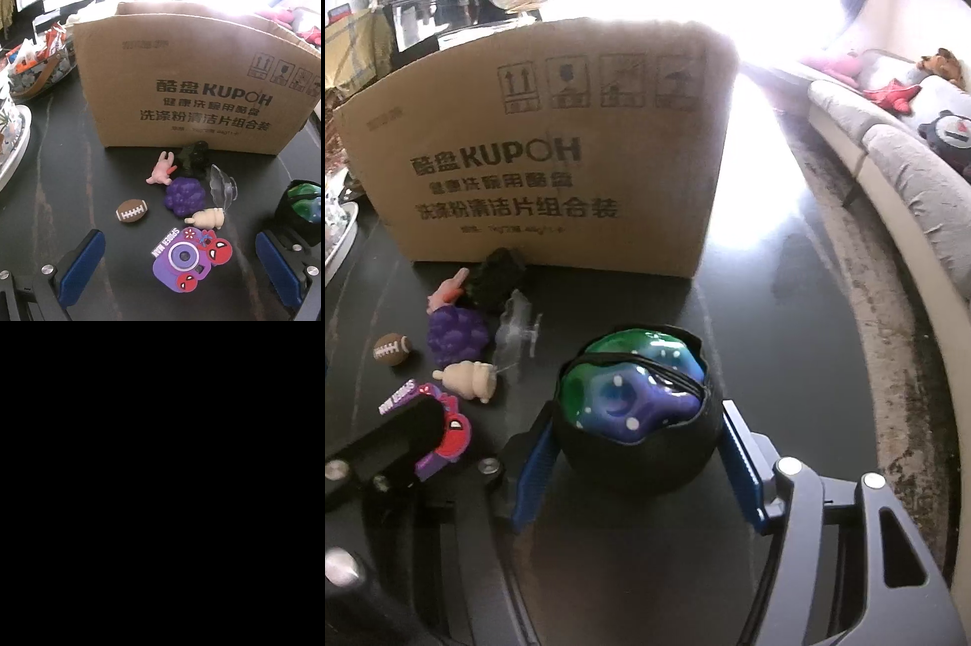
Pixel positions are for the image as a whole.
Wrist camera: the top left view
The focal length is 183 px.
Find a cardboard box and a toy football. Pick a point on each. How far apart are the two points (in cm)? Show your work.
Cardboard box: at (194, 92), depth ≈ 14.2 cm
Toy football: at (132, 211), depth ≈ 15.7 cm
Gap across the image ≈ 11.7 cm
Depth gap = 15.7 - 14.2 = 1.5 cm
Straight-line distance = √(gap across the image² + depth gap²) = √(11.7² + 1.5²) = 11.8 cm
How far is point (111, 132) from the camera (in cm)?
18.6
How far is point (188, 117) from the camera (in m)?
0.171
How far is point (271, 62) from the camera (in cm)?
11.0
